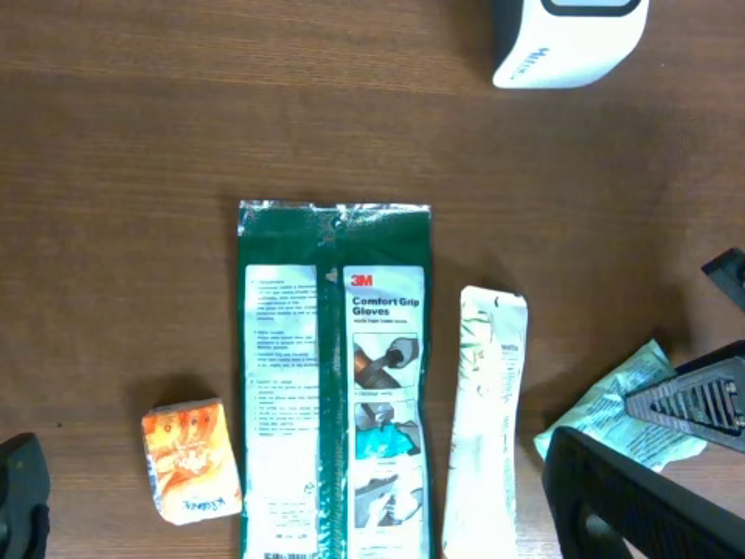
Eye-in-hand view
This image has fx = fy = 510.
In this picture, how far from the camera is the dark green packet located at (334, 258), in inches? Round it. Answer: 14 inches
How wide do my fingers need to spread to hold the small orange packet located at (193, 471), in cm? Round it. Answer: 6 centimeters
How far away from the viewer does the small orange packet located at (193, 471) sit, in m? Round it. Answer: 0.33 meters
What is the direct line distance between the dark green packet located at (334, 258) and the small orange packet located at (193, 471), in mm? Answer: 173 millimeters
